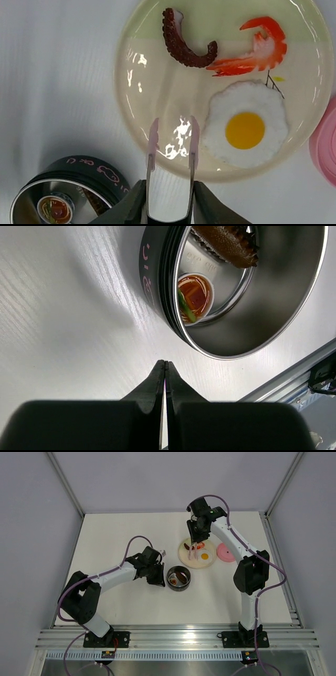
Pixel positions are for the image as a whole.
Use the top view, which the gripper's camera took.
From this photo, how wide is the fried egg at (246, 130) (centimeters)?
8.4

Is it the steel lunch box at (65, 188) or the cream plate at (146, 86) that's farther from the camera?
steel lunch box

